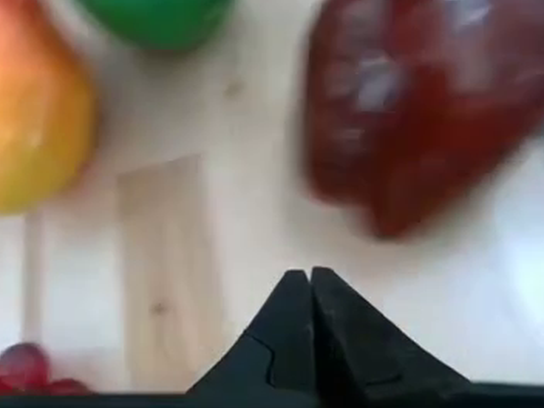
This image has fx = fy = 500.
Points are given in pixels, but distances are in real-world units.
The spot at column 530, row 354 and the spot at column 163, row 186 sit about 14.0cm from each other.
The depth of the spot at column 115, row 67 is 22.6cm.
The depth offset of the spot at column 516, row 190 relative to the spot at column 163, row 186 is -2.9cm.
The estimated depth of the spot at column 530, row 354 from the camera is 15.2cm.
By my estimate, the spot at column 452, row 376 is 6.4cm from the camera.
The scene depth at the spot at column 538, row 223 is 16.5cm.
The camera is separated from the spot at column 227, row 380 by 6.1cm.
